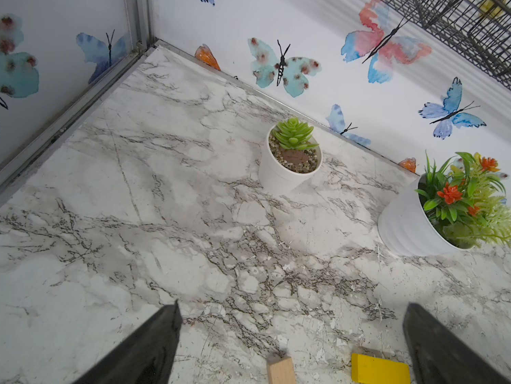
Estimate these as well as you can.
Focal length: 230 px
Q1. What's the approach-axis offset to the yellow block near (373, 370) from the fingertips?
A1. 0.110m.

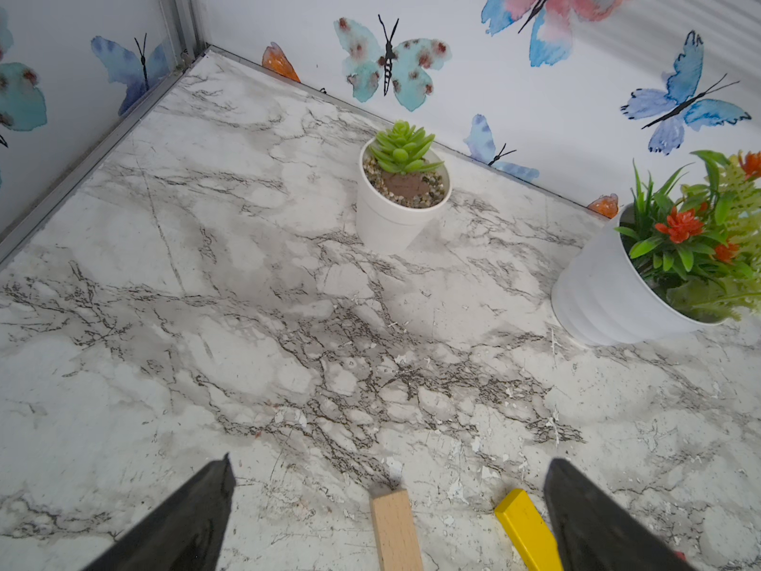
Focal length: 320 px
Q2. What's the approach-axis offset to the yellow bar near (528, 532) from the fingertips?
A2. 0.090m.

